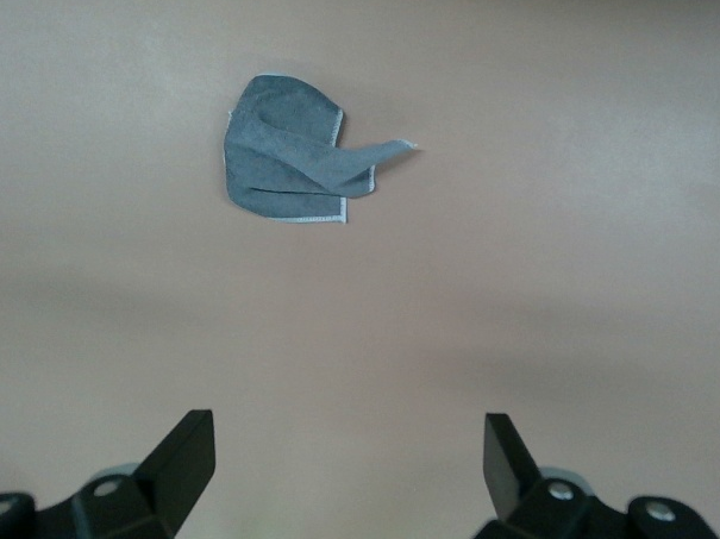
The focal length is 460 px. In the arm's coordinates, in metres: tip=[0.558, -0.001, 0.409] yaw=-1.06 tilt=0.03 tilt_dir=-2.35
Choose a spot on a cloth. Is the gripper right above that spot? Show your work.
Cloth: at (287, 170)
Spot straight below the gripper: (369, 254)
Offset right in the image: about -0.094 m
Offset up in the image: about 0.103 m
Image right, in the arm's axes = (cos(yaw), sin(yaw)) = (cos(-1.06), sin(-1.06)) = (0.489, -0.872)
Image up, in the arm's axes = (-sin(yaw), cos(yaw)) = (0.872, 0.489)
Move = offset right * image right + offset up * image up = -0.094 * (0.489, -0.872) + 0.103 * (0.872, 0.489) = (0.044, 0.132) m
Goal = tip + move = (0.558, -0.001) + (0.044, 0.132) = (0.602, 0.131) m
Length of the move = sqrt(0.044^2 + 0.132^2) = 0.139 m
Lined up (within 0.02 m)? 0.139 >= 0.02, so no
